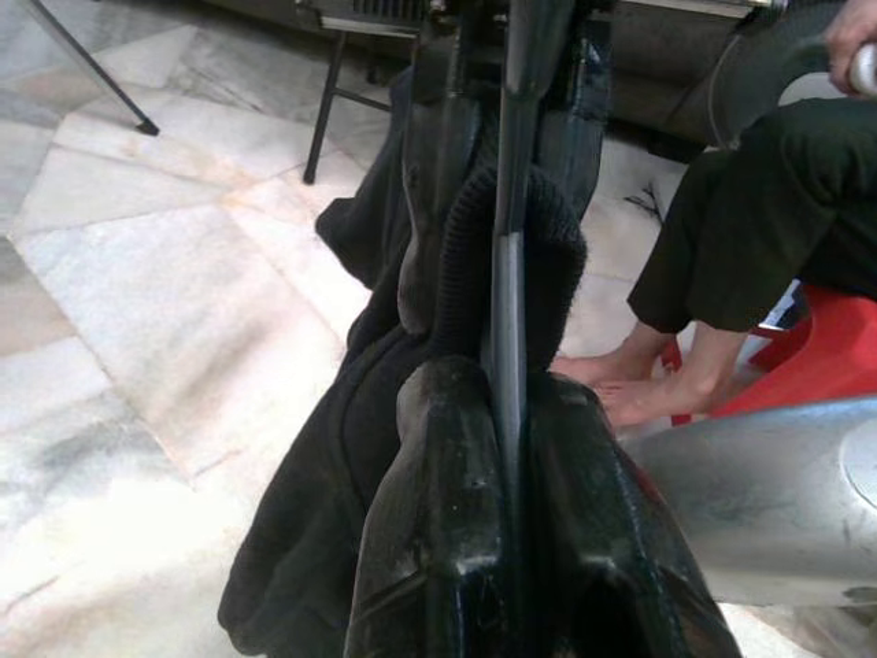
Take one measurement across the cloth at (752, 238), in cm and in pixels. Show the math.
Real size ≈ 26.6 cm
Opposite edges: (752, 126), (752, 326)
Size in pixels = 326 - 126 = 200 px
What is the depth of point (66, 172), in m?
1.01
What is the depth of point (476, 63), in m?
0.12
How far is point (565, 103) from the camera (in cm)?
12.1
